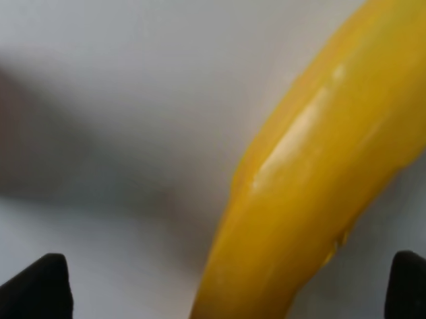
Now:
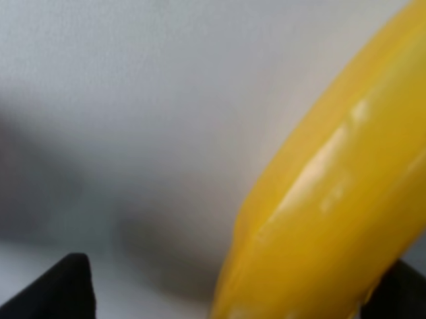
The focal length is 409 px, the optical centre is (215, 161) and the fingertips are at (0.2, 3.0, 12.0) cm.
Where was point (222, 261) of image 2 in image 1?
[220, 216]
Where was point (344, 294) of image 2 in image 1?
[321, 236]
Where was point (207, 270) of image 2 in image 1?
[208, 226]
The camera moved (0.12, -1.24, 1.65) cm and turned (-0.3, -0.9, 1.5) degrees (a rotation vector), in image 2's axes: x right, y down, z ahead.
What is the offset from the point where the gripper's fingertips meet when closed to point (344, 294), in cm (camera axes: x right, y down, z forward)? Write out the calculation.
Match in image 1: (321, 236)
Lens distortion: small
Corrected for the turn = (321, 236) rotated by (0.3, 0.9, -1.5) degrees = (330, 231)
Parallax in y = 231 - 294 = -63 px
Pixels from centre = 231 - 161 = 70 px
Depth = (focal length * move down - pixels from centre * move ahead) / parallax = (409 * (-1.24) - 70 * 1.65) / (-63) = (-507.16 - 115.5) / (-63) = -622.66 / (-63) = 9.9 cm
Right of the camera = (x - centre x) * depth / focal length = (344 - 215) * 9.9 / 409 = 3.1 cm
Down from the camera = (y - centre y) * depth / focal length = (294 - 161) * 9.9 / 409 = 3.2 cm
Offset = (right, down, depth) - fingertips = (3.1, 3.2, 9.9) - (0.2, 3.0, 12.0) = (2.9, 0.2, -2.1) cm
Would closing now pinch that exact spot? maybe
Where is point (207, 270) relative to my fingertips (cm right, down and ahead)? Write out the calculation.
Match in image 1: (208, 226)
Lens distortion: small
Corrected for the turn = (208, 226) rotated by (0.3, 0.9, -1.5) degrees = (216, 224)
Parallax in y = 224 - 270 = -46 px
Pixels from centre = 224 - 161 = 63 px
Depth = (focal length * move down - pixels from centre * move ahead) / parallax = (409 * (-1.24) - 63 * 1.65) / (-46) = (-507.16 - 103.95) / (-46) = -611.11 / (-46) = 13.3 cm
Right of the camera = (x - centre x) * depth / focal length = (207 - 215) * 13.3 / 409 = -0.3 cm
Down from the camera = (y - centre y) * depth / focal length = (270 - 161) * 13.3 / 409 = 3.5 cm
Offset = (right, down, depth) - fingertips = (-0.3, 3.5, 13.3) - (0.2, 3.0, 12.0) = (-0.5, 0.5, 1.3) cm
Would closing now pinch that exact spot? maybe
